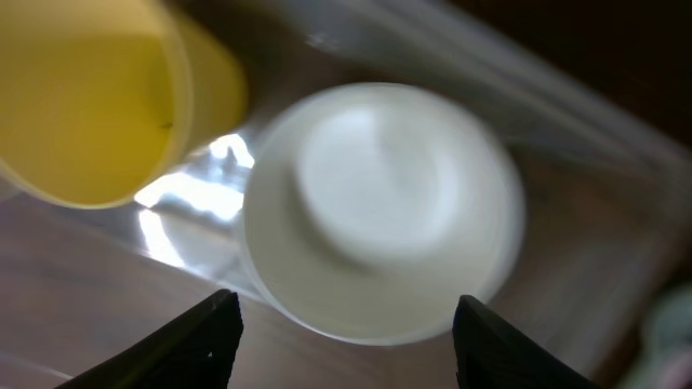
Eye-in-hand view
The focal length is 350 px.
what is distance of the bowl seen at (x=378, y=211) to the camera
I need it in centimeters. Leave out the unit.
21.5
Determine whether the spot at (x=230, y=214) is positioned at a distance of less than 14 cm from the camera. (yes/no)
No
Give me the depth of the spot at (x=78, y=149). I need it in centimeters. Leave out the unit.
13.9
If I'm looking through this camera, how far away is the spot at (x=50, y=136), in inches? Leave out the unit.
5.2
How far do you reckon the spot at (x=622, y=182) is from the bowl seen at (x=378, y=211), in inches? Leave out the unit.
6.1
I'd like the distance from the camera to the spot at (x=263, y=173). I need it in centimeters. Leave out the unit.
21.0
